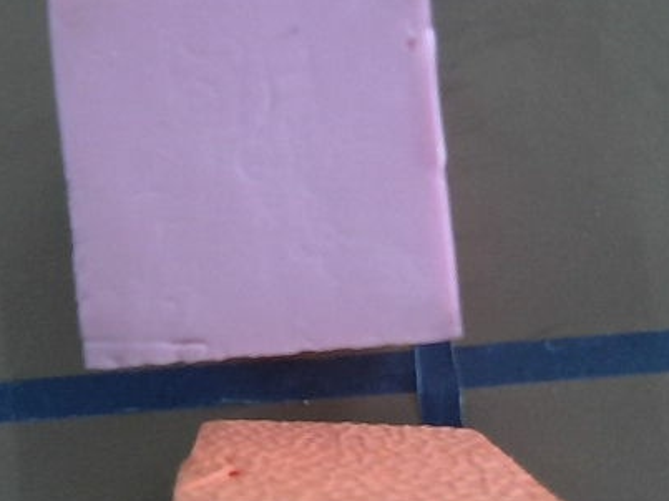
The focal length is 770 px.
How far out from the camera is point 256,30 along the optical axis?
0.385ft

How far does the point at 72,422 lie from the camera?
0.584 ft

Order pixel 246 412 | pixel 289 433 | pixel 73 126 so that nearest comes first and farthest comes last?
pixel 73 126, pixel 289 433, pixel 246 412

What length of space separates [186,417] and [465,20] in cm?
11.2

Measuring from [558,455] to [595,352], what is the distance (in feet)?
0.082

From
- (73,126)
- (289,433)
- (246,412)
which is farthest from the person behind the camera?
(246,412)

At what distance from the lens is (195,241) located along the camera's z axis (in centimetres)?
11.8

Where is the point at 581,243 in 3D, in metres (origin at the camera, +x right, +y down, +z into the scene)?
(0.057, -0.002, 0.181)

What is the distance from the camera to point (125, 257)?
11.8 centimetres

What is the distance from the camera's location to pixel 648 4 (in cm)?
18.0

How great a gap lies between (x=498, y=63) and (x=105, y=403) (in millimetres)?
121

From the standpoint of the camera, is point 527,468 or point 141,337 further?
point 527,468

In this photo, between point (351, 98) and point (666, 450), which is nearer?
point (351, 98)

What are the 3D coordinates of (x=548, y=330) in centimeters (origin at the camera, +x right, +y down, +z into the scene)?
(4.9, 1.8, 18.1)

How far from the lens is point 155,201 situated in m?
0.118

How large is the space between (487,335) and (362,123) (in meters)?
0.080

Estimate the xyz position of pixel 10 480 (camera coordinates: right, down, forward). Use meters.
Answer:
(-0.076, 0.054, 0.178)

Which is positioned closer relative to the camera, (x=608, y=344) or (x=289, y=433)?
(x=289, y=433)

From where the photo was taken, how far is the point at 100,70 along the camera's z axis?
11.7 cm

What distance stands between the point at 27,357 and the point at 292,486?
92 millimetres

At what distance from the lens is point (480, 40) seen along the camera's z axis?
17.9 cm

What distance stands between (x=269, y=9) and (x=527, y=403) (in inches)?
4.33

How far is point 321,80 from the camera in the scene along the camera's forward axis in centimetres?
11.8
